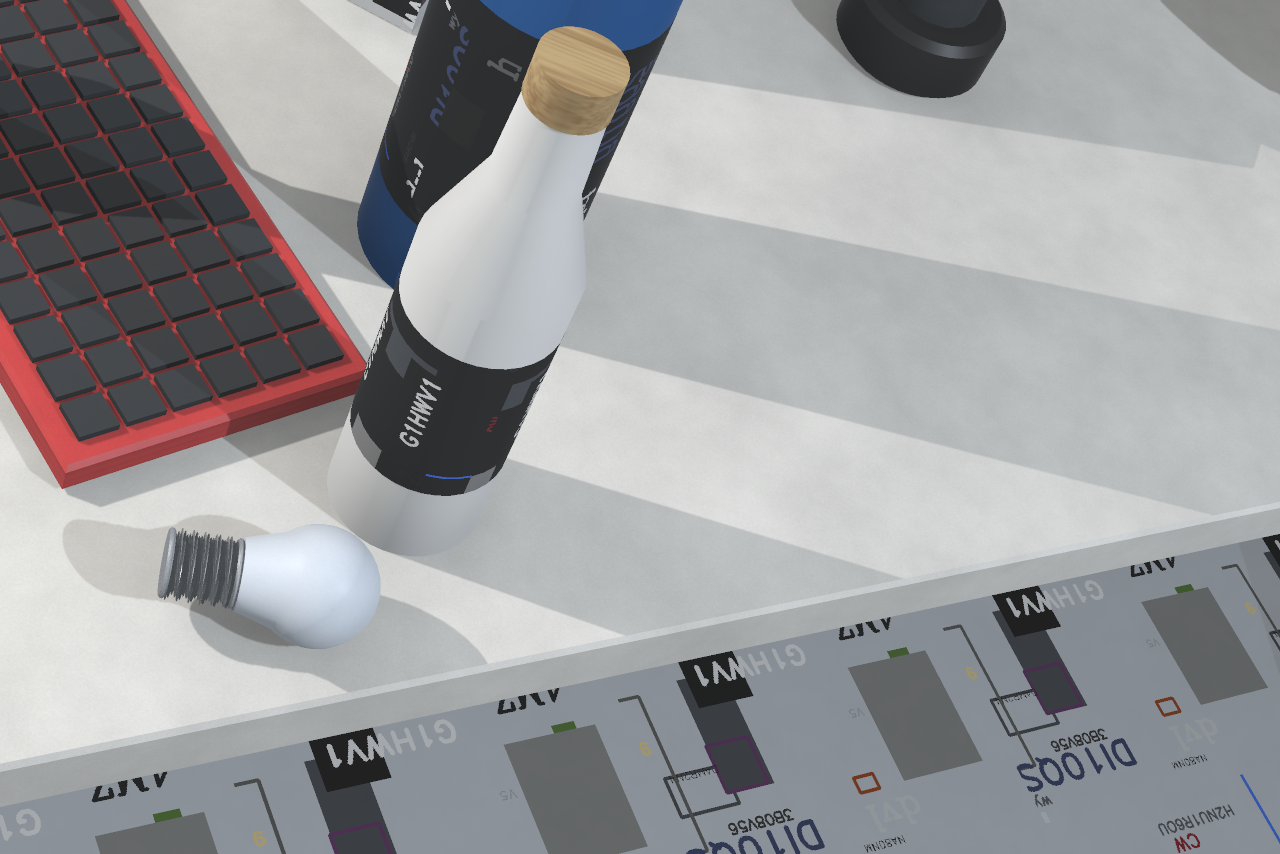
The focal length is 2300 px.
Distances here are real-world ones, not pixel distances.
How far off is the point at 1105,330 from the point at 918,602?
7.40 inches

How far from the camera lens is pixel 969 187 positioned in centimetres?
109.0

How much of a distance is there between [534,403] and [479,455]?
11.1 cm

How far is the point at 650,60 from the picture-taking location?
0.852 metres

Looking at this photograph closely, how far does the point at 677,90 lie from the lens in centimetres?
106.4

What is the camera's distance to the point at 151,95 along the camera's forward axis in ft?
3.062

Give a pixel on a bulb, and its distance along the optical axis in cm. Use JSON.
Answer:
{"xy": [280, 580], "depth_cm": 79.1}

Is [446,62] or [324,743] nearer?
[446,62]

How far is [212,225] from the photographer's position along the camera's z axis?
90.6 cm

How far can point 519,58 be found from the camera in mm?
828

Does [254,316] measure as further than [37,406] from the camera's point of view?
Yes

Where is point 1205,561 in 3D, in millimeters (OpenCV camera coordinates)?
(556, 132, 2256)

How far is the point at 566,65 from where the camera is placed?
0.701m

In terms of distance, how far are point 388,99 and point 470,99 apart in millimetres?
158

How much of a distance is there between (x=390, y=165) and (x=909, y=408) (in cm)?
24.9

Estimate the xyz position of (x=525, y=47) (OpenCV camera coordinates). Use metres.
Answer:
(-0.041, -0.136, 0.823)

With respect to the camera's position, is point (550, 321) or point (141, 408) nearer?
point (550, 321)

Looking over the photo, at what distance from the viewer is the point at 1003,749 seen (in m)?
2.035
